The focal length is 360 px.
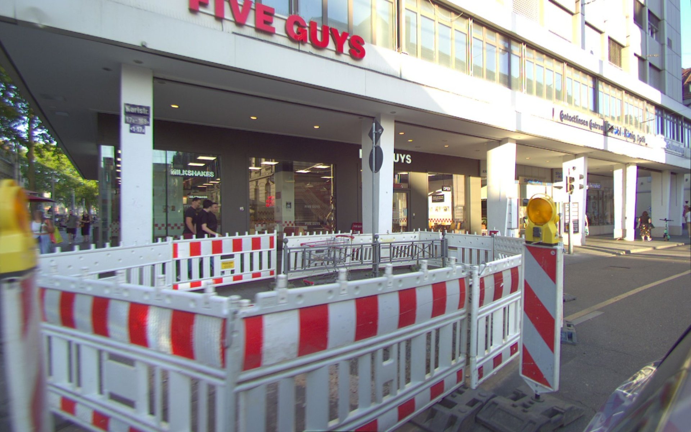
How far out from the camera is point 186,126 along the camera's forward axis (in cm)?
1037

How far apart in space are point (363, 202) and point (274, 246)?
3.52 m

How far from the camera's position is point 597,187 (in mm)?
24860

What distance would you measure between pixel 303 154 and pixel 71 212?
1439 cm

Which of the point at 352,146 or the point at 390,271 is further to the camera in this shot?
the point at 352,146

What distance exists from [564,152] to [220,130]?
15.2 metres

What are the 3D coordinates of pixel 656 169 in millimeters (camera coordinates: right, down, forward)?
(20614, -2682, 23307)

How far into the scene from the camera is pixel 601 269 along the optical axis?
31.8 ft

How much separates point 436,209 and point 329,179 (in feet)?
25.8

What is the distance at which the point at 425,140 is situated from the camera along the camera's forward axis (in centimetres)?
1349

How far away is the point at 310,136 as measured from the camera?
1240 centimetres

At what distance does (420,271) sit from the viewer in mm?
9271

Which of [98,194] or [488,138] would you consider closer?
[98,194]

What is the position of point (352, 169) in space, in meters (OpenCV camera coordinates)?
(0.44, -1.55, 13.55)

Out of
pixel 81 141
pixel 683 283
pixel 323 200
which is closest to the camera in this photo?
pixel 683 283

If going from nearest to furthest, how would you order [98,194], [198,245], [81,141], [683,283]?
[198,245] → [683,283] → [98,194] → [81,141]

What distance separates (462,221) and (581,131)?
653 centimetres

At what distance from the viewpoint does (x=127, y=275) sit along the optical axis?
18.0 feet

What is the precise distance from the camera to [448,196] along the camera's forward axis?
63.2 feet

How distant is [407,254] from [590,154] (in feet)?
42.8

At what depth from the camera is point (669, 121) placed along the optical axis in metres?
21.0

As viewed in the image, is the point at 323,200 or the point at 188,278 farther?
the point at 323,200

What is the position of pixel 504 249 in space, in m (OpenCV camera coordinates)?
(3.64, 0.81, 7.97)
